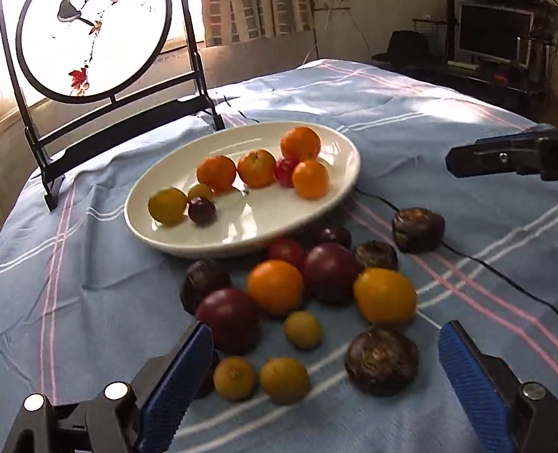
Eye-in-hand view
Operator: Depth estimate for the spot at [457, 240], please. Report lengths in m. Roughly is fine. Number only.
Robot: 0.24
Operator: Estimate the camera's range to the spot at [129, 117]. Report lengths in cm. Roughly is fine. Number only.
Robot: 54
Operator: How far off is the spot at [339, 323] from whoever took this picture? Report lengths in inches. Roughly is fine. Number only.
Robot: 8
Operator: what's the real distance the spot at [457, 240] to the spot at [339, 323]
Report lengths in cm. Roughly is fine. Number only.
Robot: 13
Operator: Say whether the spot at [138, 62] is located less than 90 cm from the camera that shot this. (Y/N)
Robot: Y
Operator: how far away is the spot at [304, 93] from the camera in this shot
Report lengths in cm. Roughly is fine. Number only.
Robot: 63
